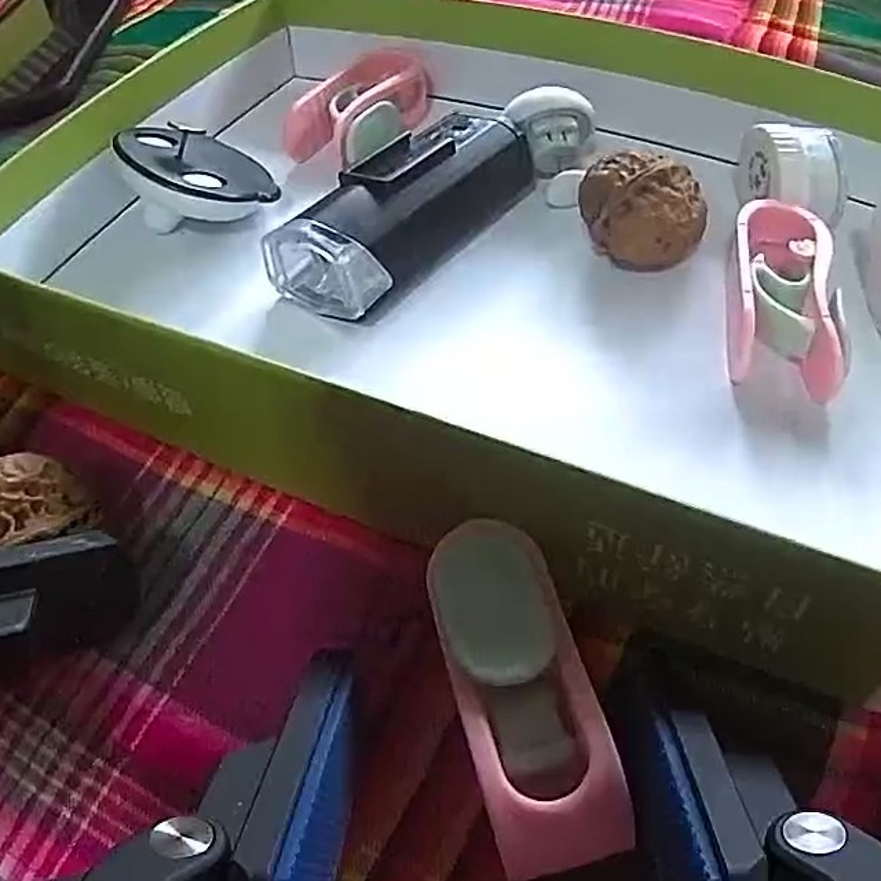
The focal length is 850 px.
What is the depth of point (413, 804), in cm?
11.8
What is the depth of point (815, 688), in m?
0.12
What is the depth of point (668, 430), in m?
0.16
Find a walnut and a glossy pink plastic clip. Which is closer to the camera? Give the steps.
Walnut: pixel (642, 207), depth ≈ 17.2 cm
Glossy pink plastic clip: pixel (390, 76), depth ≈ 22.1 cm
Compare the depths: 17.2 < 22.1
Closer to the camera: walnut
